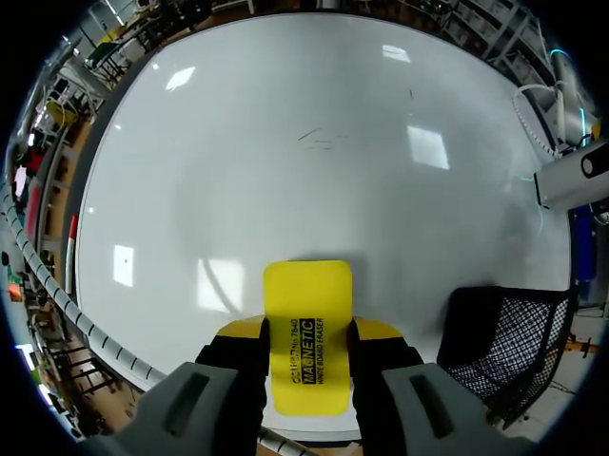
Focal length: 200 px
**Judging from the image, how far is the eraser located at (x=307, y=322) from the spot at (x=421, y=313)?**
Around 9.2cm, point to point.

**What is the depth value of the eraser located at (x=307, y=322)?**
Roughly 9.4cm.

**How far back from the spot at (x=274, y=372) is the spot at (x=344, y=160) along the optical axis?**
Approximately 5.3cm.

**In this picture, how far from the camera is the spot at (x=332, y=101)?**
Estimated at 15.2cm.

